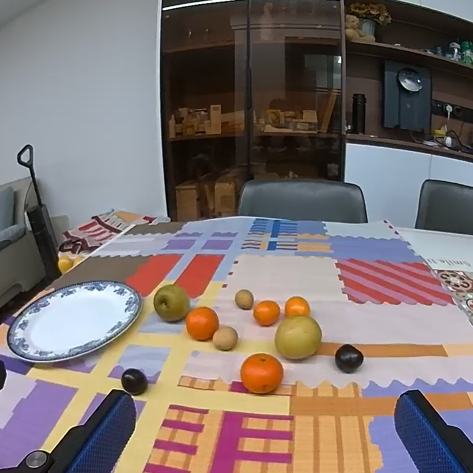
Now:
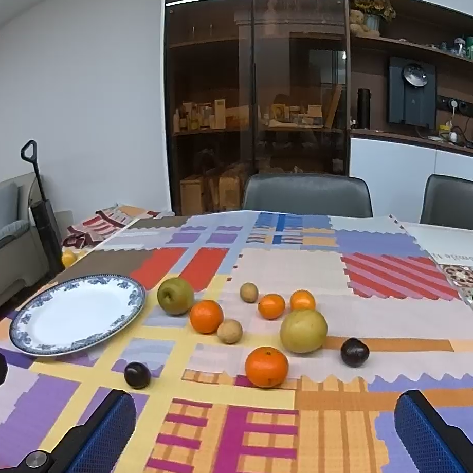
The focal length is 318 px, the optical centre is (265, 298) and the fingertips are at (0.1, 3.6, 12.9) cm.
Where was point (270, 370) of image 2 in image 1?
[264, 376]
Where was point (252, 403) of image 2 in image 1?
[247, 409]
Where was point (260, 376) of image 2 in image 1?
[255, 382]
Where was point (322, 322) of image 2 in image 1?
[316, 328]
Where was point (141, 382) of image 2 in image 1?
[138, 389]
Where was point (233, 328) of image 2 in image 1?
[228, 334]
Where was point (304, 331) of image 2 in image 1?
[298, 338]
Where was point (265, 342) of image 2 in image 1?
[259, 349]
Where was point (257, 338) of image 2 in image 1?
[252, 344]
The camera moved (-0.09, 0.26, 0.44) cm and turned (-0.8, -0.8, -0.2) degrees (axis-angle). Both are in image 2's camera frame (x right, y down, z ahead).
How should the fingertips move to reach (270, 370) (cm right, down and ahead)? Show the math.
In image 1: (264, 376)
Lens distortion: small
With the camera's turn undone = (264, 376) rotated by (0.8, 0.8, 0.2) degrees = (268, 371)
Disparity in x = 268 − 270 = -2 px, too small to triangulate
Estimated depth ≈ 28.5 cm
Right of the camera = (x − centre x) × depth ÷ focal length = (270 − 265) × 28.5 ÷ 318 = 0.4 cm
Down from the camera = (y − centre y) × depth ÷ focal length = (370 − 298) × 28.5 ÷ 318 = 6.5 cm
From the fingertips = (right, down, depth) − fingertips = (0.4, 6.5, 28.5) − (0.1, 3.6, 12.9) = (0.3, 2.9, 15.6) cm
Between the fingers? no
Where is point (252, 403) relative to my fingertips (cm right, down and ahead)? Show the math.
In image 1: (247, 409)
Lens distortion: small
With the camera's turn undone = (247, 409) rotated by (0.8, 0.8, 0.2) degrees = (251, 404)
Disparity in x = 251 − 252 = -1 px, too small to triangulate
Estimated depth ≈ 28.0 cm
Right of the camera ≈ -1.2 cm
Down from the camera ≈ 9.6 cm
From the fingertips = (right, down, depth) − fingertips = (-1.2, 9.6, 28.0) − (0.1, 3.6, 12.9) = (-1.3, 6.0, 15.1) cm
Between the fingers? no
